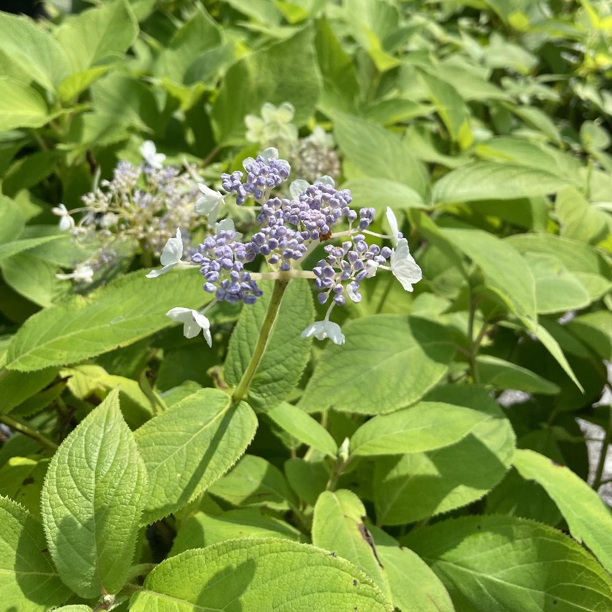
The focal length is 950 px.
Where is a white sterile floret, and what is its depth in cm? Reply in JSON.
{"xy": [404, 265], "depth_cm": 39.2}
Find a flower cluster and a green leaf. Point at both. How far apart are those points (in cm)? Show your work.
Flower cluster: pixel (289, 243), depth ~ 37.9 cm
Green leaf: pixel (94, 502), depth ~ 39.9 cm
Gap in the image plane ~ 13.5 cm
Depth gap = 39.9 - 37.9 = 2.0 cm
Distance = sqrt(gap in the image plane**2 + depth gap**2) = sqrt(13.5**2 + 2.0**2) = 13.6 cm
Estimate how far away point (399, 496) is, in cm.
49.3
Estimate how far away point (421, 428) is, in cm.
47.3
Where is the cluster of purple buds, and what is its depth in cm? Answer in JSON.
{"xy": [227, 268], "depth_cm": 37.7}
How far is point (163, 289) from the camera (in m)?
0.486
